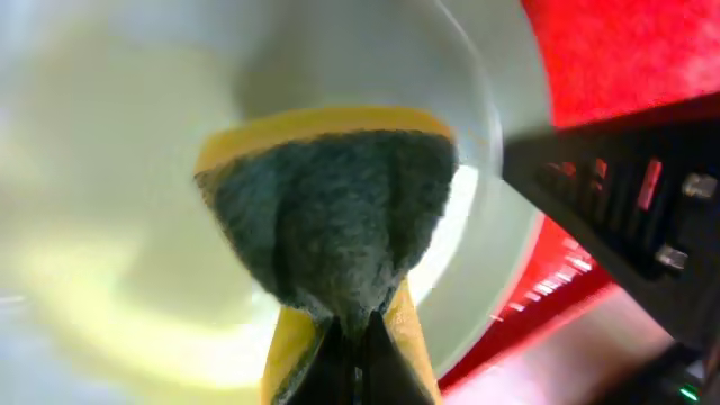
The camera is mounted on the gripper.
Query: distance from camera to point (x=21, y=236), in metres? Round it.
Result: 0.09 m
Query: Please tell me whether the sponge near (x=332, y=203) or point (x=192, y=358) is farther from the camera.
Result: point (x=192, y=358)
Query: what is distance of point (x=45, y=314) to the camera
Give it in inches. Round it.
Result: 4 in
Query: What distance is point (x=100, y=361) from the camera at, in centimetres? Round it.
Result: 11 cm
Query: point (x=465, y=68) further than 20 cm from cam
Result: no
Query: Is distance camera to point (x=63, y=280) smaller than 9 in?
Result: yes
